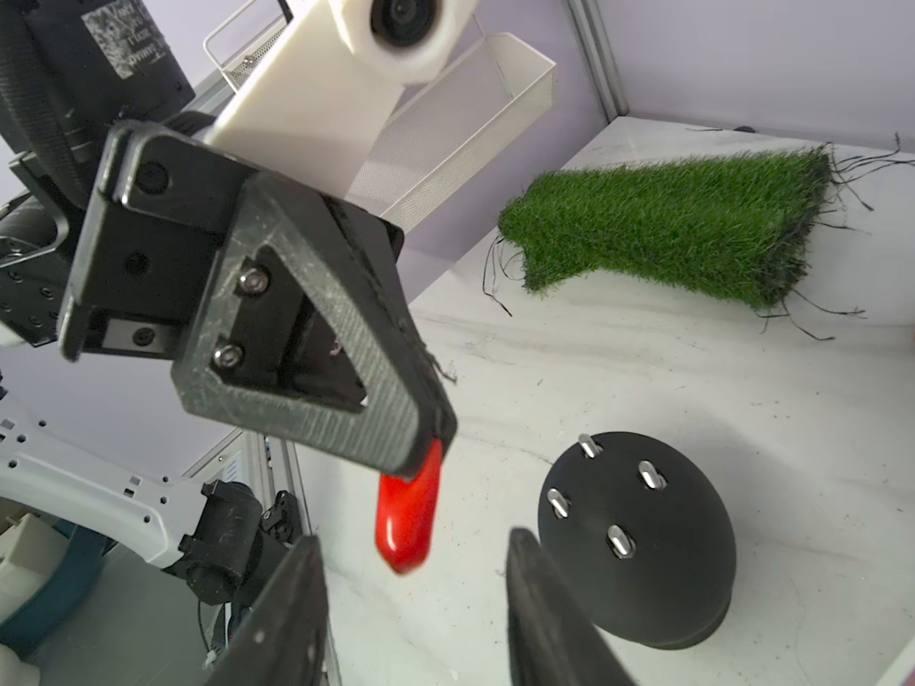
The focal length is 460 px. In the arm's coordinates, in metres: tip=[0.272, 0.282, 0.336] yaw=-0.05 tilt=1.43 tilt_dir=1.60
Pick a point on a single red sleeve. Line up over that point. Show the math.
Single red sleeve: at (408, 518)
Where the gripper would land: (411, 556)
Error right in the image: about 0.005 m
Error up in the image: about 0.000 m
Image right, in the arm's axes = (cos(yaw), sin(yaw)) = (cos(-0.05), sin(-0.05)) = (0.999, -0.050)
Image up, in the arm's axes = (-sin(yaw), cos(yaw)) = (0.050, 0.999)
Move = error right * image right + error up * image up = 0.005 * (0.999, -0.050) + 0.000 * (0.050, 0.999) = (0.005, 0.000) m
New position = tip + move = (0.272, 0.282) + (0.005, 0.000) = (0.277, 0.282) m
Distance to move = sqrt(0.005^2 + 0.000^2) = 0.005 m
Lined up before moving (within 0.02 m)? 0.005 < 0.02, so yes
